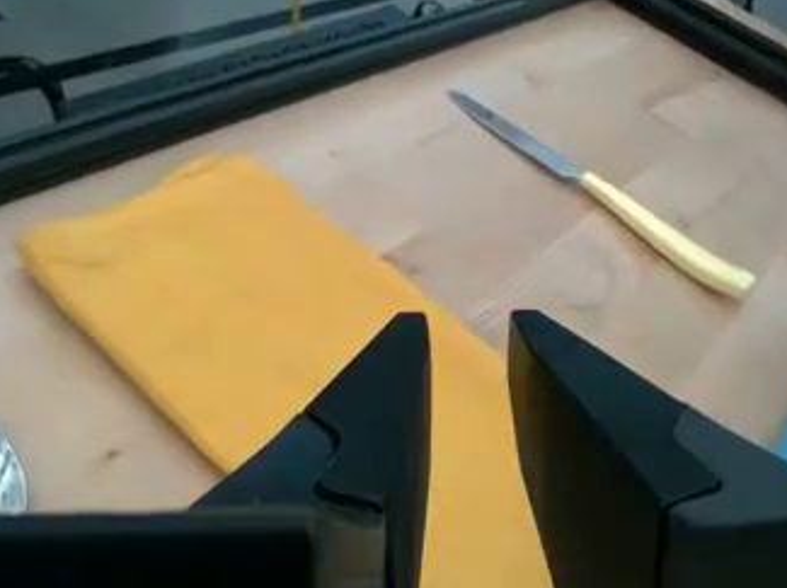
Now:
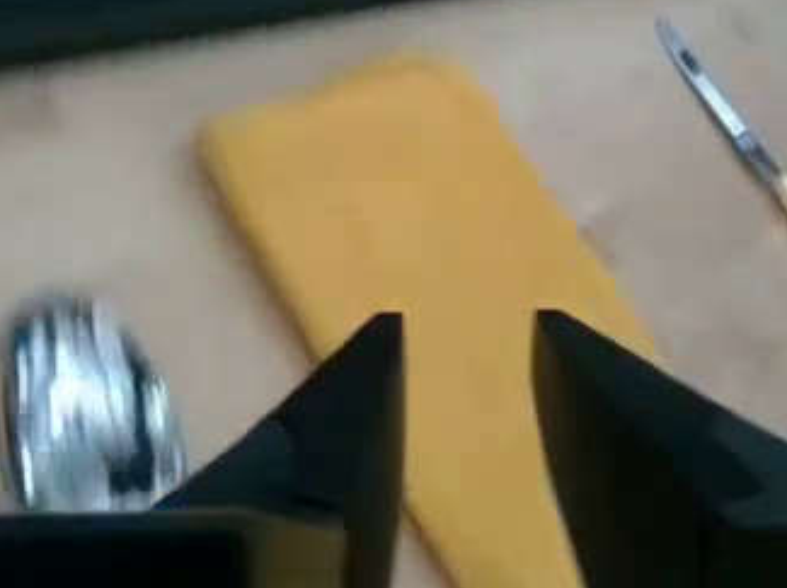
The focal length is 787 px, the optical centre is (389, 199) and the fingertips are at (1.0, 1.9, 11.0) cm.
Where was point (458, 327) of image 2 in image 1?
[271, 347]
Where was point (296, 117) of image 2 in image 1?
[101, 221]
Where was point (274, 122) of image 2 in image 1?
[81, 228]
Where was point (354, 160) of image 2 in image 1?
[157, 243]
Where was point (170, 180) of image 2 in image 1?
[8, 290]
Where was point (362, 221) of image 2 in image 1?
[172, 287]
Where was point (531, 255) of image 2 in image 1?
[336, 283]
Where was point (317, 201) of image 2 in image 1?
[125, 276]
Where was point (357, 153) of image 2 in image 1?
[159, 237]
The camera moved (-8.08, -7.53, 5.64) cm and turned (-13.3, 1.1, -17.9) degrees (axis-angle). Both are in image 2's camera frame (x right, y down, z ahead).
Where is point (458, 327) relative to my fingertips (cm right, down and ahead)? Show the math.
Same point in image 1: (271, 347)
Lens distortion: small
With the camera's turn undone = (271, 347) rotated by (13.3, -1.1, 17.9) degrees = (246, 120)
Disparity in x = 246 − 458 = -212 px
Pixels from centre = 246 − 389 = -143 px
Depth = (focal length × move right − pixels from centre × move ahead) / disparity = (787 × (-8.08) − (-143) × 5.64) / (-212) = (-6358.96 − (-806.52)) / (-212) = -5552.44 / (-212) = 26.2 cm
Right of the camera = (x − centre x) × depth / focal length = (458 − 389) × 26.2 / 787 = 2.3 cm
Down from the camera = (y − centre y) × depth / focal length = (327 − 199) × 26.2 / 787 = 4.3 cm
From the fingertips = (right, down, depth) − fingertips = (2.3, 4.3, 26.2) − (1.0, 1.9, 11.0) = (1.3, 2.4, 15.2) cm
Between the fingers? no
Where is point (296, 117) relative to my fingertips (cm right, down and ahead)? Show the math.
Same point in image 1: (101, 221)
Lens distortion: small
With the camera's turn undone = (101, 221) rotated by (13.3, -1.1, 17.9) degrees = (110, -59)
Disparity in x = 110 − 296 = -186 px
Pixels from centre = 110 − 389 = -279 px
Depth = (focal length × move right − pixels from centre × move ahead) / disparity = (787 × (-8.08) − (-279) × 5.64) / (-186) = (-6358.96 − (-1573.56)) / (-186) = -4785.4 / (-186) = 25.7 cm
Right of the camera = (x − centre x) × depth / focal length = (296 − 389) × 25.7 / 787 = -3.0 cm
Down from the camera = (y − centre y) × depth / focal length = (117 − 199) × 25.7 / 787 = -2.7 cm
From the fingertips = (right, down, depth) − fingertips = (-3.0, -2.7, 25.7) − (1.0, 1.9, 11.0) = (-4.0, -4.6, 14.7) cm
Between the fingers? no
